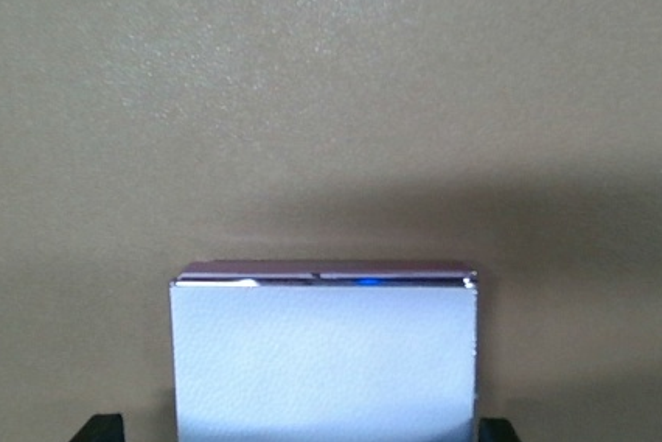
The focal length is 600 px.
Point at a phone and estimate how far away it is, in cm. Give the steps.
Pixel: (325, 422)
Edge pixels: (177, 424), (476, 424)
Size in the image = 476 - 177 = 299 px
Real size ~ 7.2 cm
Depth = focal length * real size / size in the image = 600 * 7.2 / 299 = 14.4 cm
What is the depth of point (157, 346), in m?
0.171
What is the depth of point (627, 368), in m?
0.155
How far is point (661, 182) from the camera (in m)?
0.148
